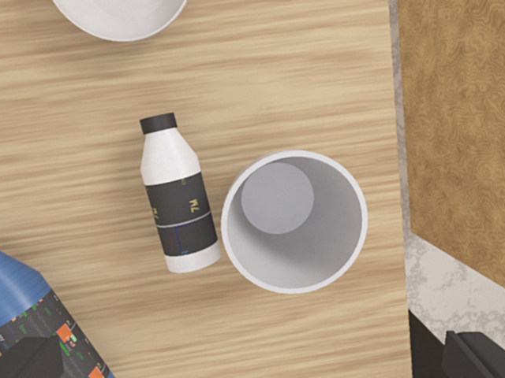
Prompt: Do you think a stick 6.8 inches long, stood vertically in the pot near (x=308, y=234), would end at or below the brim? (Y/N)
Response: N

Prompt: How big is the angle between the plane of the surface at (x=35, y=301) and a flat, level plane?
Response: 61°

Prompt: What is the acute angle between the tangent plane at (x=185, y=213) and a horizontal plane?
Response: 14°

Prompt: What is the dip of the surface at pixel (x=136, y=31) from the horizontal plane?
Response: 40°

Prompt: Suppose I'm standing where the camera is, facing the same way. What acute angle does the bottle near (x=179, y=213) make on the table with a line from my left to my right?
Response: 77°

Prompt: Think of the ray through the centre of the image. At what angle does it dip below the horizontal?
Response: 79°

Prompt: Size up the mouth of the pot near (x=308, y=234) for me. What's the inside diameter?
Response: 3.9 inches

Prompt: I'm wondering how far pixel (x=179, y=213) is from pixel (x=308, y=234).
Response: 4.8 inches

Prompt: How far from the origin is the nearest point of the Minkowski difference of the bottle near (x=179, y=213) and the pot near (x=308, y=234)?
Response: 0.7 inches

